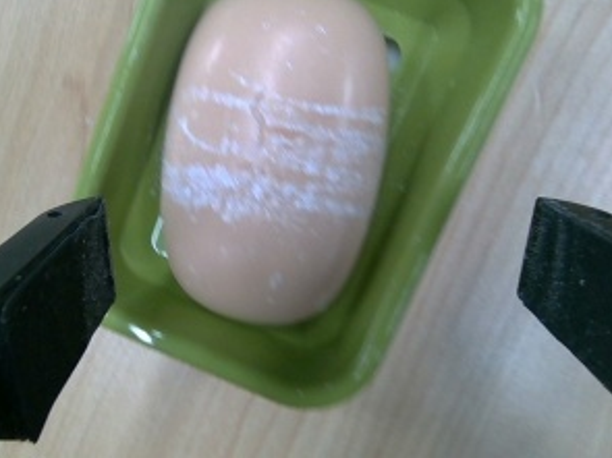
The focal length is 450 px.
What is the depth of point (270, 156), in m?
0.108
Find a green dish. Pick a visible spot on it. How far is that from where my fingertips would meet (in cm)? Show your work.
Where the fingertips would meet: pixel (310, 217), depth ≈ 11.2 cm
Green dish: pixel (455, 9), depth ≈ 11.9 cm
Ahead = object depth - fingertip depth = 11.9 - 11.2 = 0.7 cm
Right of the fingertips ≈ 3.9 cm
Down from the fingertips ≈ -5.5 cm
Total distance = √(ahead² + right² + down²) = √(0.7² + 3.9² + (-5.5)²) = 6.8 cm
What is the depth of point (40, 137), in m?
0.155
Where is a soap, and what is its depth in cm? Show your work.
Position in the image: (274, 148)
Edge pixels: (167, 133), (380, 168)
Span in pixels = √((380 - 167)² + (168 - 133)²) = 216 px
Physical span ≈ 5.4 cm
Depth = focal length · physical span / span in pixels = 450 · 5.4 / 216 = 11.2 cm
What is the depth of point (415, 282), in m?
0.116
